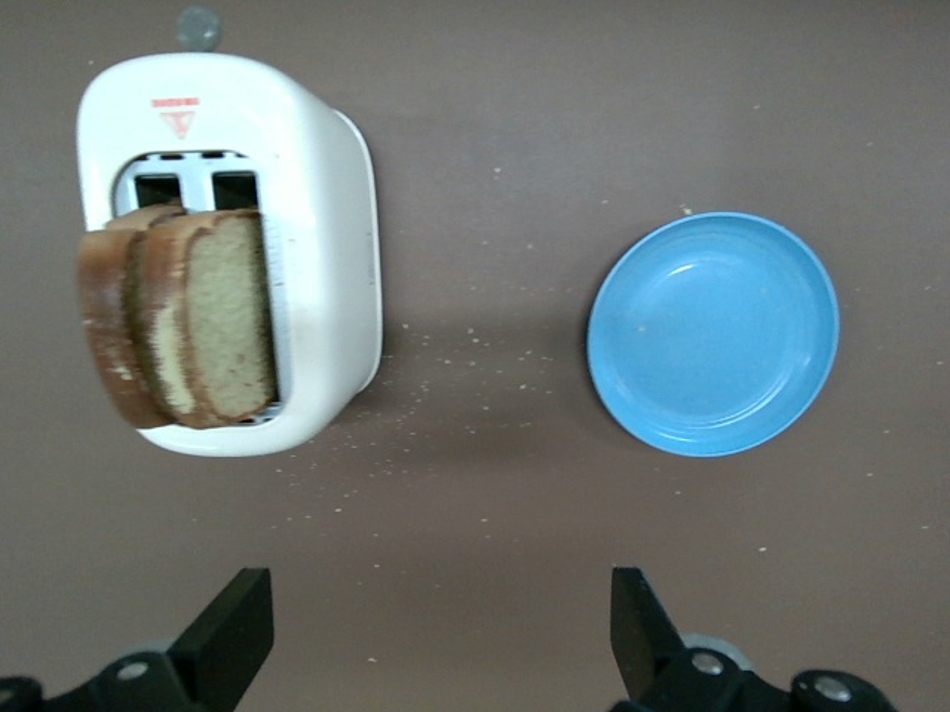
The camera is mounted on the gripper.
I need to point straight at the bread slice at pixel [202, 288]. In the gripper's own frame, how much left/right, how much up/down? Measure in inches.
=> left 5in, up 3in
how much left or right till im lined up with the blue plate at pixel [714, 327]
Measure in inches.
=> right 8in
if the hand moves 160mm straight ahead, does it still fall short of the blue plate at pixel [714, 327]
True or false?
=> true
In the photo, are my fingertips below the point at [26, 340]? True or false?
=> true
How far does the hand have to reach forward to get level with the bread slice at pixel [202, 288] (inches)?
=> 4in
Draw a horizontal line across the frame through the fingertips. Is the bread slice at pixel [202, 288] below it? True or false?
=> false
